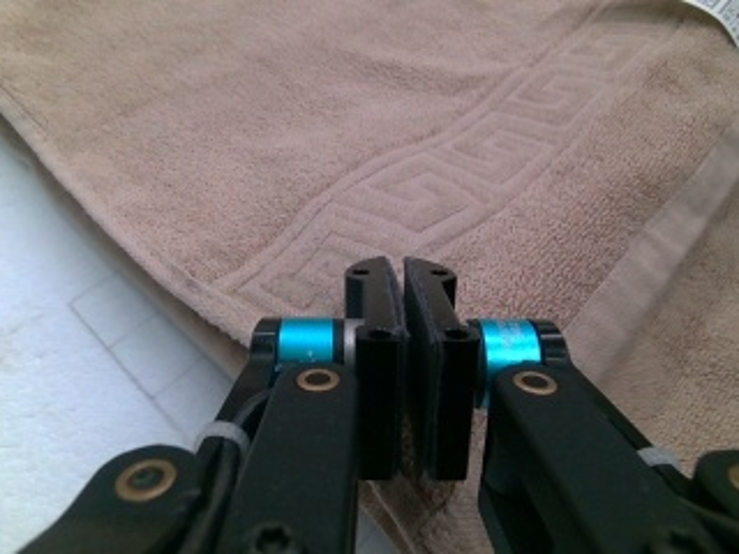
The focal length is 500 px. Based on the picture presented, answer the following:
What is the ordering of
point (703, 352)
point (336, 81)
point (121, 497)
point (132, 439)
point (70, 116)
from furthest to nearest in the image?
point (336, 81) > point (70, 116) > point (703, 352) > point (132, 439) > point (121, 497)

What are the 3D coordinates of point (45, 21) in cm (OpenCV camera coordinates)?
(-15.1, -11.9, 22.4)

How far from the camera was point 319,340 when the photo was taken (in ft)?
0.279

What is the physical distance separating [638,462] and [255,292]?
0.409ft

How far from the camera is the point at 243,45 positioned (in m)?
0.237

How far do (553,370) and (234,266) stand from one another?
0.119 m

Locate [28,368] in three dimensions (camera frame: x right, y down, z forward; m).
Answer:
(-0.103, 0.028, 0.147)

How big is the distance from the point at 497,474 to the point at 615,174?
0.157 meters

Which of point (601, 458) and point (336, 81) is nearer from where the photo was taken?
point (601, 458)

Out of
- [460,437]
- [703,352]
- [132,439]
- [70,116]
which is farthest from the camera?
[70,116]

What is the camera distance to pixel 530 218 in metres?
0.182

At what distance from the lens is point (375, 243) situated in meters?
0.174

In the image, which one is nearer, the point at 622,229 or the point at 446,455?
the point at 446,455

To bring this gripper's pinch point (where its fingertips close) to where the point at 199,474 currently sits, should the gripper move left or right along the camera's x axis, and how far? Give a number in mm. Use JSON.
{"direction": "left", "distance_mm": 24}

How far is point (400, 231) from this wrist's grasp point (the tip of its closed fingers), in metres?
0.068

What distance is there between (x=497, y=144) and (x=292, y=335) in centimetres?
15.5

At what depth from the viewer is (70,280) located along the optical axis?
0.167 metres

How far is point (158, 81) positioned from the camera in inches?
8.54

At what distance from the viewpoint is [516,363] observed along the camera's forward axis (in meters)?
0.077

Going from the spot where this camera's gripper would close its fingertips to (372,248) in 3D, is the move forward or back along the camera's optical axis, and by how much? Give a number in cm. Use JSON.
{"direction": "forward", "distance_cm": 5.9}

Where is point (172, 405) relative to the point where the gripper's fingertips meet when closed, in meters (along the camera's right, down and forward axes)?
(-0.063, 0.030, 0.031)

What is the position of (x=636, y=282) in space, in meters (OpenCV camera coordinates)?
(0.089, 0.002, 0.171)

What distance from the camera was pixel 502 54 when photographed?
0.819 ft

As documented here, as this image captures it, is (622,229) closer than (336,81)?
Yes

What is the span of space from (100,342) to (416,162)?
0.434 ft

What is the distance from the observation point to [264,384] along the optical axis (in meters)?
0.078
